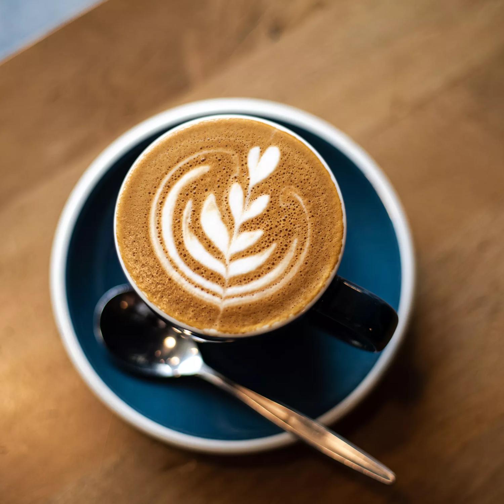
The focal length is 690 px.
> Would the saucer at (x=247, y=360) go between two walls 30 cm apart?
yes
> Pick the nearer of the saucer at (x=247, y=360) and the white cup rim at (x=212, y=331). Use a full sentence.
Out of the saucer at (x=247, y=360) and the white cup rim at (x=212, y=331), closest to the camera is the white cup rim.
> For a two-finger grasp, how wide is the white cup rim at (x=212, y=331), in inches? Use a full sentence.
The span of the white cup rim at (x=212, y=331) from edge to edge is 3 in.
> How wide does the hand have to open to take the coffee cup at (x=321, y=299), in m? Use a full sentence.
To fit around the coffee cup at (x=321, y=299), the fingers should spread 0.08 m.
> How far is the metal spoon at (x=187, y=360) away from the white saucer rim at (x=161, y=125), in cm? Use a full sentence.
The straight-line distance between the metal spoon at (x=187, y=360) and the white saucer rim at (x=161, y=125) is 9 cm.
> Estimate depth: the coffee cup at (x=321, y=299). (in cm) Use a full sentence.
In this image, the depth of the coffee cup at (x=321, y=299) is roughly 24 cm.
